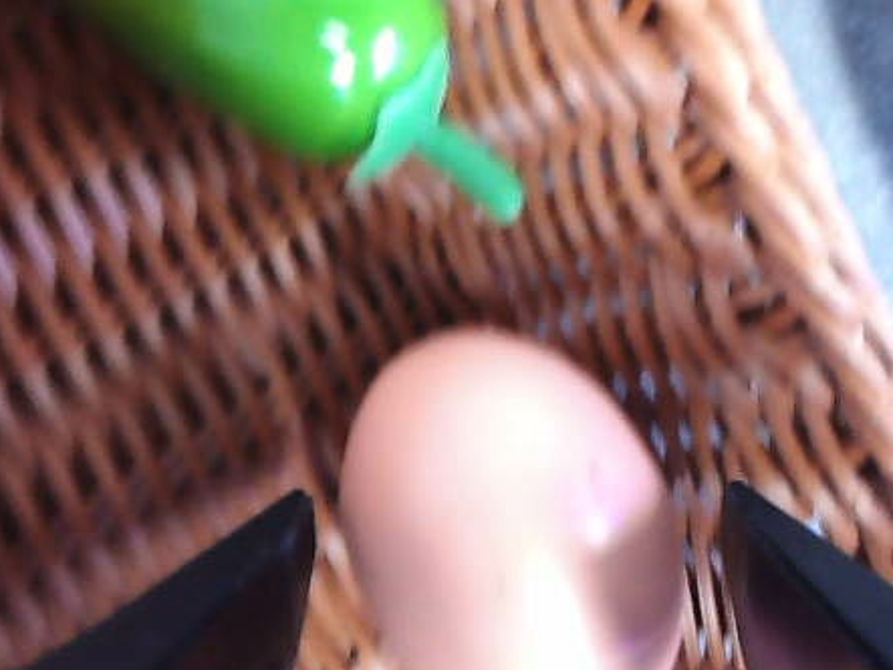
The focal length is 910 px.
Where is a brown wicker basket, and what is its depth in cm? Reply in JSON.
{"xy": [158, 309], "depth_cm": 13.7}
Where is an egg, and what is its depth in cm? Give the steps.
Location: (508, 517)
Edges: (368, 602), (663, 487)
Span in pixels = sqrt((663 - 368)^2 + (602 - 487)^2) = 317 px
Physical span ≈ 4.3 cm
Distance from the camera = focal length * physical span / span in pixels = 910 * 4.3 / 317 = 12.3 cm
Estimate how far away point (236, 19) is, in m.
0.110
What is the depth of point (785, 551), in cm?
10.4
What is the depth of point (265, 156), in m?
0.143
